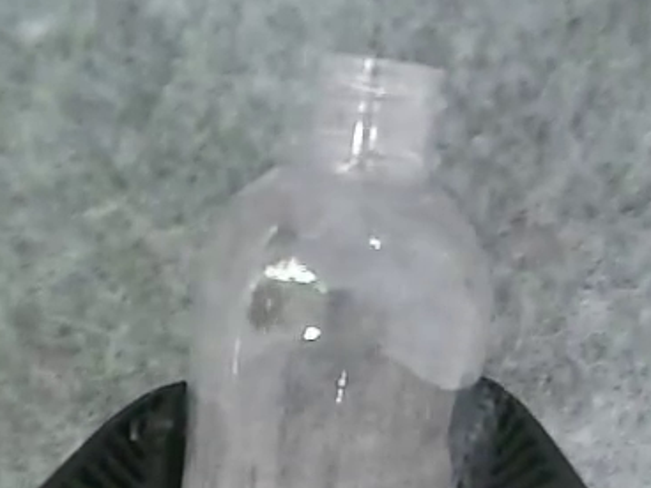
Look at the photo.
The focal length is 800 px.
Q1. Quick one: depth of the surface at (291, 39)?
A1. Around 0.120 m.

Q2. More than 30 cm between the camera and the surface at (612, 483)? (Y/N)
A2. N

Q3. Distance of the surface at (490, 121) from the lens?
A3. I'd estimate 0.129 m.

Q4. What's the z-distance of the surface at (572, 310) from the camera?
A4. The camera is 0.141 m from the surface at (572, 310).

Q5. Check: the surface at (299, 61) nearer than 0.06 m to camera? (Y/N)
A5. N

